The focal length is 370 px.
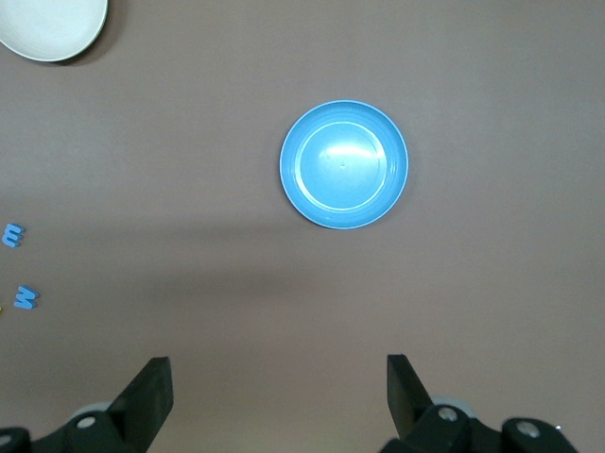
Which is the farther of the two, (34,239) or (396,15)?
(34,239)

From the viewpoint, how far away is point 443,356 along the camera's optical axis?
62.3cm

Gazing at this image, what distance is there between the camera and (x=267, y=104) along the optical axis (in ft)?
1.875

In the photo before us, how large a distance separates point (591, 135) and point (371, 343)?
479 mm

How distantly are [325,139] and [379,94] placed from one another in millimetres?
107

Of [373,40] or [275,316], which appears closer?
[373,40]

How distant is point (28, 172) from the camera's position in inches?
23.54

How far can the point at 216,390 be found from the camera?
0.645 m

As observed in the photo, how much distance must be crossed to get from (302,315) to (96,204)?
391 mm

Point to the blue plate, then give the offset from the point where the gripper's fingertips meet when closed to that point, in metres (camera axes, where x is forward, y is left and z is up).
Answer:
(344, 163), offset (0.413, -0.074, 0.161)

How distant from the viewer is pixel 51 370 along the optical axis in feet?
2.132

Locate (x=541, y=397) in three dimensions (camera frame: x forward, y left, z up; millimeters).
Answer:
(628, -410, -295)

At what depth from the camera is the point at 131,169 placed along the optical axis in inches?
23.33

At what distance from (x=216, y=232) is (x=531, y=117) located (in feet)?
1.741

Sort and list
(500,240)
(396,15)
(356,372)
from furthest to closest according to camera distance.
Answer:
(356,372) > (500,240) > (396,15)

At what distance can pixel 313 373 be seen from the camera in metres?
0.635

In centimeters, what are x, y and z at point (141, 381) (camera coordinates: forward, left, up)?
(12.6, 5.7, -5.4)

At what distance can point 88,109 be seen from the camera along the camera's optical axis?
1.903 feet
